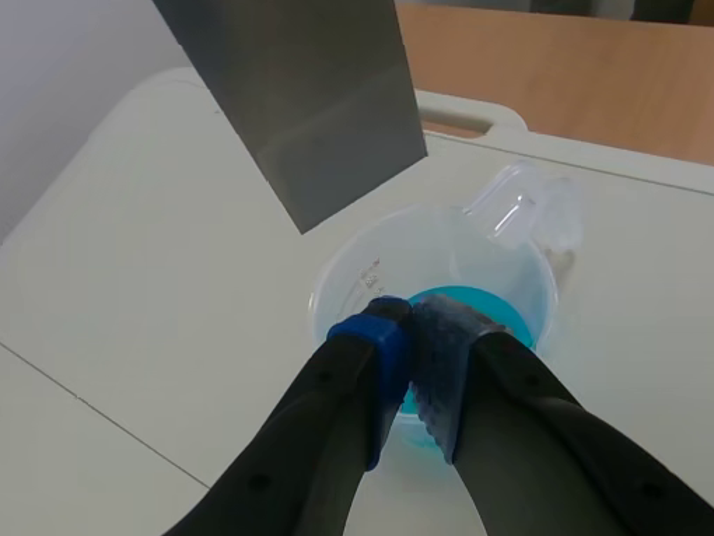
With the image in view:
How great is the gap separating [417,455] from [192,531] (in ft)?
0.731

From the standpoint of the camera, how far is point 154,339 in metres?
0.363

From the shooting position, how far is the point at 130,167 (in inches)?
18.35

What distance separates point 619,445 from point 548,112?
632mm

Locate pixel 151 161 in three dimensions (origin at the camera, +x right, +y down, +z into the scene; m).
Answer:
(-0.170, -0.088, 0.462)

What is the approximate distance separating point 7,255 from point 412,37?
1.927ft

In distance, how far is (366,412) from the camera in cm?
10.1

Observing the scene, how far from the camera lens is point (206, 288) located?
0.372m

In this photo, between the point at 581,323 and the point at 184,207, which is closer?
the point at 581,323

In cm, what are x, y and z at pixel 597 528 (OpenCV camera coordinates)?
(2.9, 3.2, 6.5)

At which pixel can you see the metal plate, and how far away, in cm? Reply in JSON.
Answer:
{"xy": [289, 81], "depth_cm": 13.4}

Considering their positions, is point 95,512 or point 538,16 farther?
point 538,16

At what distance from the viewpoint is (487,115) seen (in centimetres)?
38.3

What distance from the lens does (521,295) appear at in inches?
9.82

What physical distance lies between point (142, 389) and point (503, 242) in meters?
0.242

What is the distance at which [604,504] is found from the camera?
6.3 centimetres

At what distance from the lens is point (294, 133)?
14.2 centimetres
